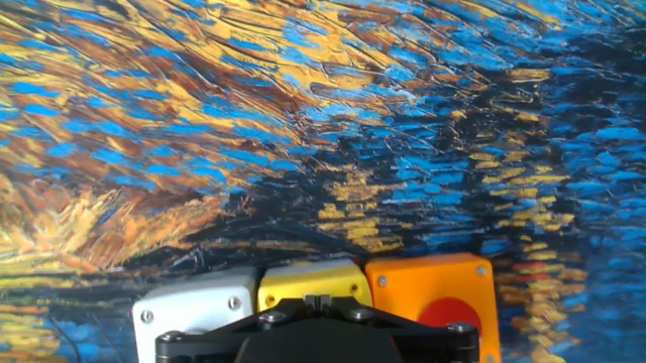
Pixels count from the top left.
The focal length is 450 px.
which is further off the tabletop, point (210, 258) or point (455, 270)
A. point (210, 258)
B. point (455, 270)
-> B
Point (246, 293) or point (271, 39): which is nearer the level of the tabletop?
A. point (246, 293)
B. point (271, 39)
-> B
